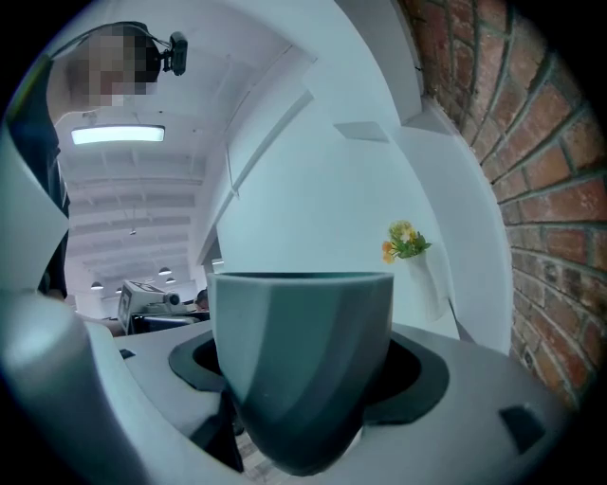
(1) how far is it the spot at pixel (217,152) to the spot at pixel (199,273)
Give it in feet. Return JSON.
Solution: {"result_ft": 13.5}
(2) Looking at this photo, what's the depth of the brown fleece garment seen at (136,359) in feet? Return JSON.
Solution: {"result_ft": null}
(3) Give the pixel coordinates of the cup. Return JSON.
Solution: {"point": [301, 355]}
